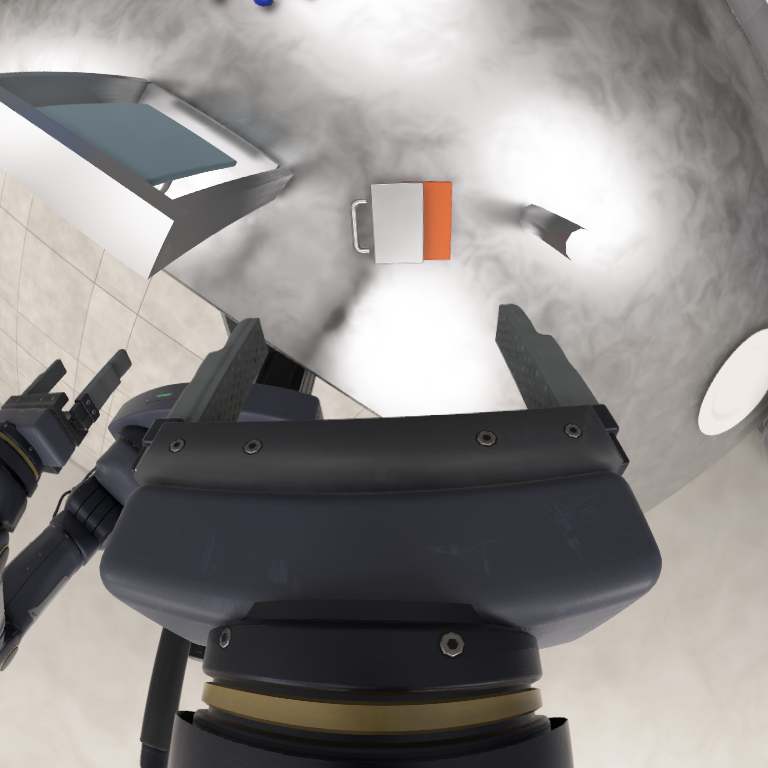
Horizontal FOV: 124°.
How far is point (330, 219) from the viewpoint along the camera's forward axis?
394mm

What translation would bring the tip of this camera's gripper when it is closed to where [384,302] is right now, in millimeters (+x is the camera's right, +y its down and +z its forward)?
(3, -82, 302)

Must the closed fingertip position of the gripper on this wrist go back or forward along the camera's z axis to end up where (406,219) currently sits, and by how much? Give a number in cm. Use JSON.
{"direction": "forward", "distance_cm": 21.6}

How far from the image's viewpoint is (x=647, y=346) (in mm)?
498

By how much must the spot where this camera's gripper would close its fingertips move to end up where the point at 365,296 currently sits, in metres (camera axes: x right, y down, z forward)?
(-0.022, -0.089, 0.296)

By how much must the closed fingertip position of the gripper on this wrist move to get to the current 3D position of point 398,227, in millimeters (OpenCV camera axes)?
(19, -156, 223)

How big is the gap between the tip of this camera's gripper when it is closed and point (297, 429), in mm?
94

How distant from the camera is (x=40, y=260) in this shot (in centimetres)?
115.3

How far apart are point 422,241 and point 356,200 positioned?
0.301 feet

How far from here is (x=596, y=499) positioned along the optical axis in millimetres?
55

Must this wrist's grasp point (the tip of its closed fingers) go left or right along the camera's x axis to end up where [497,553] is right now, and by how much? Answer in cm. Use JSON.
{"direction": "right", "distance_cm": 2.0}

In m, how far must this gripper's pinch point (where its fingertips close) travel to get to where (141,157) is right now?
0.229

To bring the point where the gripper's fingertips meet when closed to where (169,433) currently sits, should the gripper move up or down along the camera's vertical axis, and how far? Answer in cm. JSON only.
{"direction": "down", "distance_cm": 3.9}

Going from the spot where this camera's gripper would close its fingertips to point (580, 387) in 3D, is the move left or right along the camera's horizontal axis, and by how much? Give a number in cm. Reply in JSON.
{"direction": "right", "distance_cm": 6.5}

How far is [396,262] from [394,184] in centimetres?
9.6

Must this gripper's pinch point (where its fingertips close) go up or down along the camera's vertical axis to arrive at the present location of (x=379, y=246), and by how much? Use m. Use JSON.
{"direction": "up", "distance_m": 0.137}

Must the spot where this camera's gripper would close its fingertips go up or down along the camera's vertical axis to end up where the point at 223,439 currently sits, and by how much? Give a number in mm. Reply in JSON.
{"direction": "down", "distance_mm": 39}

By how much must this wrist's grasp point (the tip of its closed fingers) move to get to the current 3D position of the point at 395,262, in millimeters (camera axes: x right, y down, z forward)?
(16, -121, 250)

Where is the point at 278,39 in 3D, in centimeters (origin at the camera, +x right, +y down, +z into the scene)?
(-11.8, -38.6, 25.0)

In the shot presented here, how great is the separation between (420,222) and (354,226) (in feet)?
0.251
